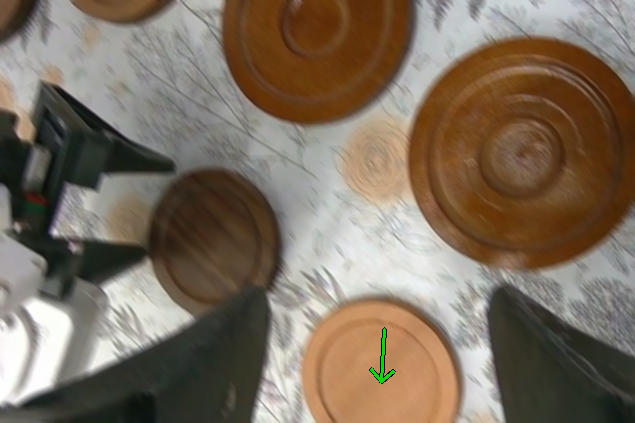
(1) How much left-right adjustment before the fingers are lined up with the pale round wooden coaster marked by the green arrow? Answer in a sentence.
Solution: With respect to the gripper tips, the lateral displacement of the pale round wooden coaster marked by the green arrow is 1 mm to the right.
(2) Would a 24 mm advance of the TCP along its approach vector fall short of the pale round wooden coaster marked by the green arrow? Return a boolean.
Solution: True
